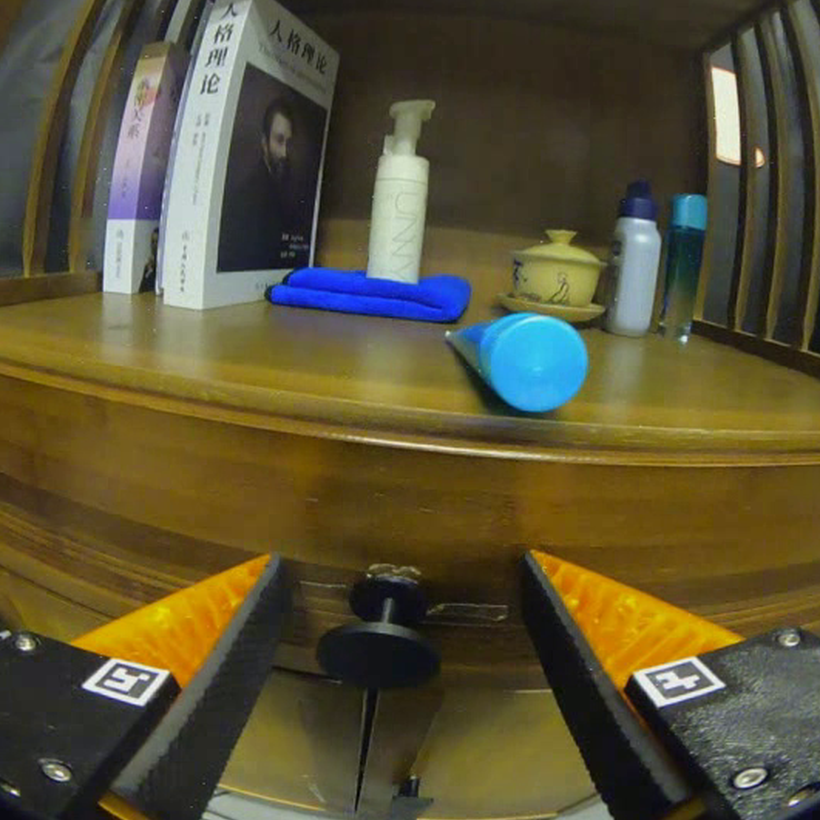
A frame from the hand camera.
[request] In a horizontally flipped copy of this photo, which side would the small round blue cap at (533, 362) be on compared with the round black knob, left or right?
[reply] left
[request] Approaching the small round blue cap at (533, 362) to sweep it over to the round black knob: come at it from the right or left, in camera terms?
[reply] right
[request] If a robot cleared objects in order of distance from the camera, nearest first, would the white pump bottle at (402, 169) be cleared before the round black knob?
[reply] no
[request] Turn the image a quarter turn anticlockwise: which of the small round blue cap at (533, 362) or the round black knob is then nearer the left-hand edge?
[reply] the small round blue cap
